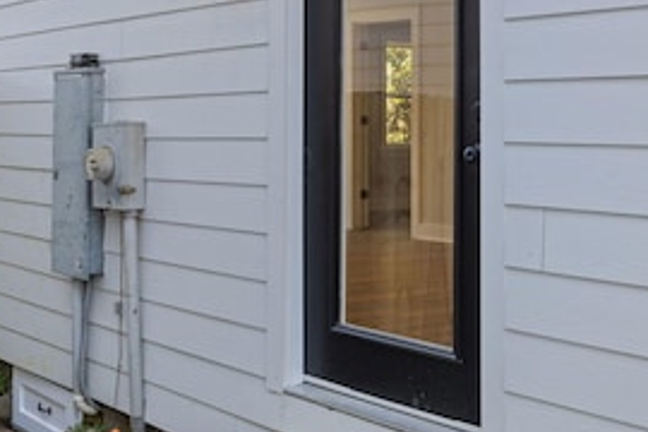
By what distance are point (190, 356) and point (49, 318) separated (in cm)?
115

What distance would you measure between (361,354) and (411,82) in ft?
2.80

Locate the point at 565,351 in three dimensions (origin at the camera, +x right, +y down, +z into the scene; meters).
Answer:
(0.58, 0.33, 2.65)

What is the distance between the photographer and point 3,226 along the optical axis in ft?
16.4

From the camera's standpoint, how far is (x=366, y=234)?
10.8ft

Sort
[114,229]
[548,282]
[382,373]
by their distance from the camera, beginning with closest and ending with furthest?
[548,282]
[382,373]
[114,229]

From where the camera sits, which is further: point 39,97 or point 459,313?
point 39,97

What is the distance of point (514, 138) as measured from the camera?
274cm

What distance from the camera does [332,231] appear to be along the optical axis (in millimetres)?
3353

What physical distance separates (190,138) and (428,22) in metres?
1.13

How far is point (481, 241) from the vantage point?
9.34 feet

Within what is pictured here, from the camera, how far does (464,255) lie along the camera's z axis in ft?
9.64

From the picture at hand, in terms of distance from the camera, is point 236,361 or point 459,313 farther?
point 236,361

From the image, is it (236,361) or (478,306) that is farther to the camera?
(236,361)

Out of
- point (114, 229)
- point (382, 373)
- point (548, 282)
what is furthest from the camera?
point (114, 229)

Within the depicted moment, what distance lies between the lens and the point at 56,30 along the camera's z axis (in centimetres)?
459

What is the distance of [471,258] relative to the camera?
9.55ft

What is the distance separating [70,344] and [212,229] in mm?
1207

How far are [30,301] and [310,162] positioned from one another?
2.06 meters

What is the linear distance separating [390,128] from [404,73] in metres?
0.18

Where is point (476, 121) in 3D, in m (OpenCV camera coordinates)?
(0.41, -0.26, 2.87)

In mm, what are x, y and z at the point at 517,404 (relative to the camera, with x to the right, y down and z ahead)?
(483, 479, 2749)

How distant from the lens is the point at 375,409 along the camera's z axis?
125 inches
